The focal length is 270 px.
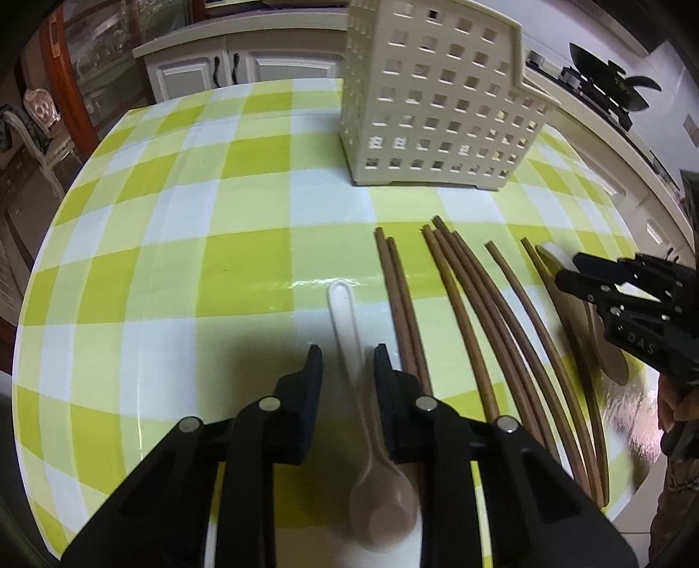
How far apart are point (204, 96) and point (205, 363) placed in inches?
14.05

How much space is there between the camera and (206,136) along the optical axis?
21.2 centimetres

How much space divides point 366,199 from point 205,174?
13.4cm

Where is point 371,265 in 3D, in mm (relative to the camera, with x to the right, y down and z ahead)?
(13, -13, 159)

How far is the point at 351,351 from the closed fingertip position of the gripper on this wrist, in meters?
0.006

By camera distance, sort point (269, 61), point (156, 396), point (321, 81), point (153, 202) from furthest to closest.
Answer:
point (269, 61) > point (321, 81) > point (153, 202) > point (156, 396)

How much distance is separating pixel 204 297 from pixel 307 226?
0.08 metres

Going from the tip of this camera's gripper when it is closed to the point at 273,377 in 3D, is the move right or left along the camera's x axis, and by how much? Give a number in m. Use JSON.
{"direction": "left", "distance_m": 0.037}

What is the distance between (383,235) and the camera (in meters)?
0.17

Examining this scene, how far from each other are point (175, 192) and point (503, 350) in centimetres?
26.0

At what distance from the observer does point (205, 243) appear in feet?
0.51

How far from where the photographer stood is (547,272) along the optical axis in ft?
0.57

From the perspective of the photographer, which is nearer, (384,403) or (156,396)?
(384,403)

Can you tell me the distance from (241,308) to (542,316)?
0.649ft

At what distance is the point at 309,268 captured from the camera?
0.507ft

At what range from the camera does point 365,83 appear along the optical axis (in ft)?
0.39

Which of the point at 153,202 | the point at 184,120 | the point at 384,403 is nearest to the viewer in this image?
the point at 384,403

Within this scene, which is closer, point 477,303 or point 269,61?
point 477,303

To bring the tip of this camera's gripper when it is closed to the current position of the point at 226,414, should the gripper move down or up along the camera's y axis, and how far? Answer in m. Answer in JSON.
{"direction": "down", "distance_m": 0.028}

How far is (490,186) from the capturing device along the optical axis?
20.2cm

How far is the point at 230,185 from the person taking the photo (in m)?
0.18

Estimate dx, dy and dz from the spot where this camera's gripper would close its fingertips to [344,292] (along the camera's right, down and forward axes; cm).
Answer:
(-0.2, -3.2, 1.8)

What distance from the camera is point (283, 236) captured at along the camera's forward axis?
0.536ft

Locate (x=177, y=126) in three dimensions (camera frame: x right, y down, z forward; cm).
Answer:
(-19.9, -18.8, 22.5)

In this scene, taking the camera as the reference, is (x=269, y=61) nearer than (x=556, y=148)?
No

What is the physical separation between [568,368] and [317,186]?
22.8 centimetres

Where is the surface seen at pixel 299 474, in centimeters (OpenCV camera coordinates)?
(-2.4, 8.9, 10.4)
